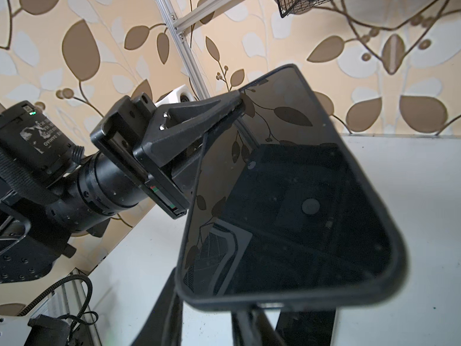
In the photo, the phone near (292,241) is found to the right of the gripper.
